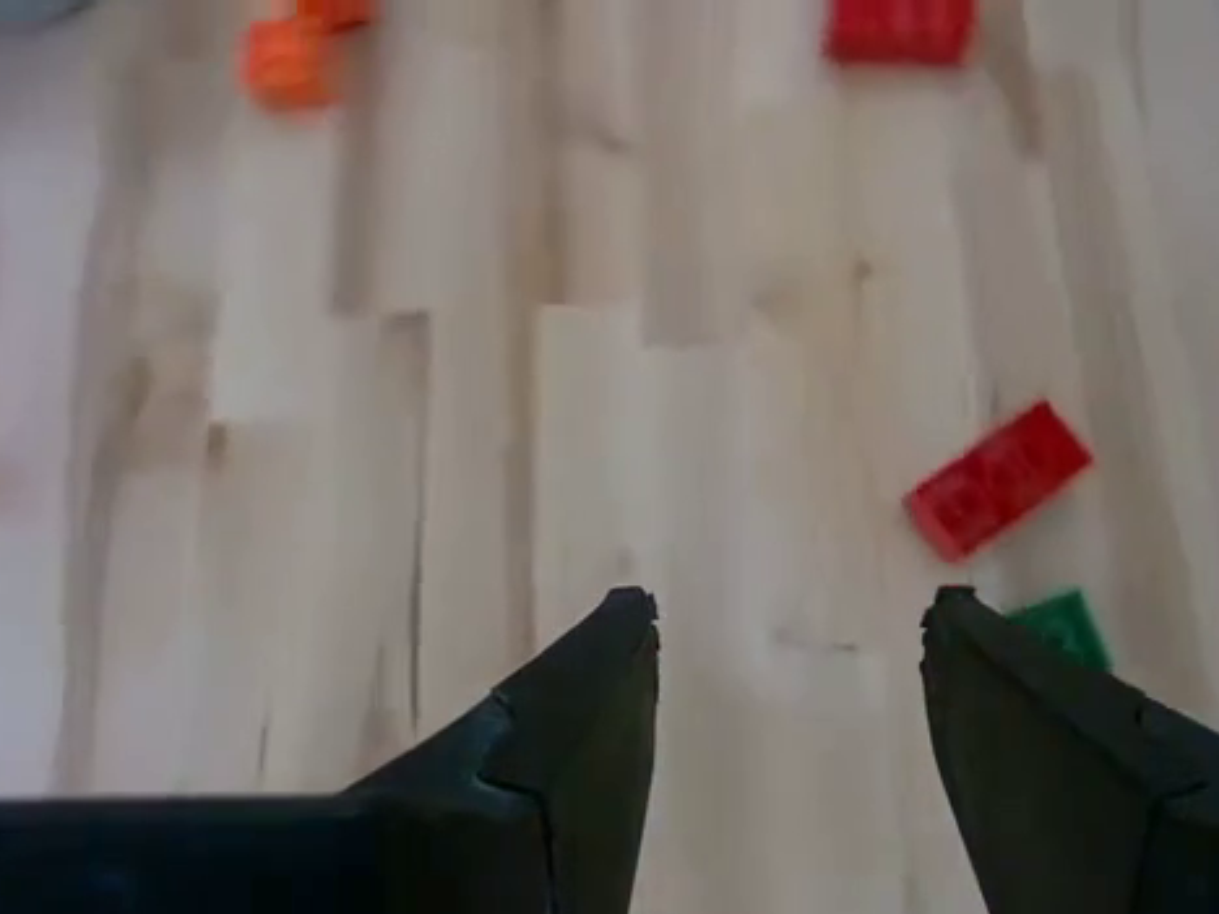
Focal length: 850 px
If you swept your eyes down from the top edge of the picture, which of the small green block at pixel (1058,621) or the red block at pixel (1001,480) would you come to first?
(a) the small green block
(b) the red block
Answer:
(b) the red block
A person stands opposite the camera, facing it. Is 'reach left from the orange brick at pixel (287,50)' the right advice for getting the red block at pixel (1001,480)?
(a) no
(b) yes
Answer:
(b) yes
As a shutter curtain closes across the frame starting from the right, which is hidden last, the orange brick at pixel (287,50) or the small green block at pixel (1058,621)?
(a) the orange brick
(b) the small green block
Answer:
(a) the orange brick
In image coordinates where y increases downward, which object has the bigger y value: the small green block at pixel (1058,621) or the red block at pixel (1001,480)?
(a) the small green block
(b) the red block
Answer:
(a) the small green block
